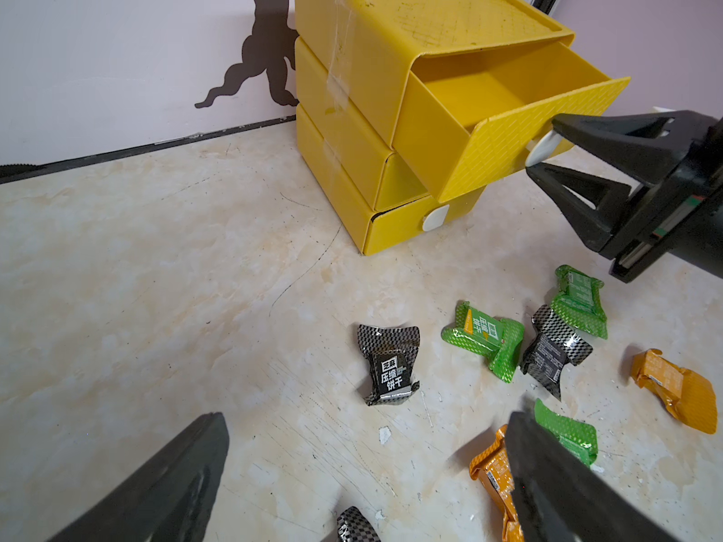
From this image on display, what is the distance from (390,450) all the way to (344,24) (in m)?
0.344

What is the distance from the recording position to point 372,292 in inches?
14.04

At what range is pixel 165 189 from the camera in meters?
0.382

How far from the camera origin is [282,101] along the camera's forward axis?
508 millimetres

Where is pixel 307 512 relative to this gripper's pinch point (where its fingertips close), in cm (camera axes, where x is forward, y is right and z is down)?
(15.0, -4.3, 13.2)

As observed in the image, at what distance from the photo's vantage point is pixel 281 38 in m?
0.446

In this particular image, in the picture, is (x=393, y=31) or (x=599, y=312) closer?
(x=393, y=31)

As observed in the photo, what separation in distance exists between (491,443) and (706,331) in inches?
14.29

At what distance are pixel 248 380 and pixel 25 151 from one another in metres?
0.409

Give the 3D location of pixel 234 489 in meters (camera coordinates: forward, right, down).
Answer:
(0.247, -0.101, 0.163)

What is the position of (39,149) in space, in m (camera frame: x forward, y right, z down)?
(0.381, -0.415, -0.146)

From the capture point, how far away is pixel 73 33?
1.084 ft

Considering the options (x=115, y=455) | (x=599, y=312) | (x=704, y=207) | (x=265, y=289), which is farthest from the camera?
(x=599, y=312)

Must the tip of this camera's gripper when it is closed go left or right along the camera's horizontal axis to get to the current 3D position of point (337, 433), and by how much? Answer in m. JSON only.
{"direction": "left", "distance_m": 0.021}

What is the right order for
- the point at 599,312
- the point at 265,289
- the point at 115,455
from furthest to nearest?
the point at 599,312
the point at 265,289
the point at 115,455

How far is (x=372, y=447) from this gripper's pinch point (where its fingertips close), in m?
0.208

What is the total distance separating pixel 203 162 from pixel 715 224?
0.500 metres

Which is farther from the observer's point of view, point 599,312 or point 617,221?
point 599,312

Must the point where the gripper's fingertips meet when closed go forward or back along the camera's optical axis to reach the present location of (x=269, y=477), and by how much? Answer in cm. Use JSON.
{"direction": "forward", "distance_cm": 15.8}

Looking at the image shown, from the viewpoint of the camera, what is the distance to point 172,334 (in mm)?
298

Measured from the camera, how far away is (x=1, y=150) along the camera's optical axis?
0.364 meters

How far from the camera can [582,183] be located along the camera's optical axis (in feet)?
0.787

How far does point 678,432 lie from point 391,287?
335 millimetres

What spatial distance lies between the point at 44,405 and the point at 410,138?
1.184 feet

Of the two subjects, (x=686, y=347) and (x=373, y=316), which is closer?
(x=373, y=316)

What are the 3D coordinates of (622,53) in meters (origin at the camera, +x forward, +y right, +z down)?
(0.598, 0.527, -0.411)

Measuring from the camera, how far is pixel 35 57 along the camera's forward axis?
328mm
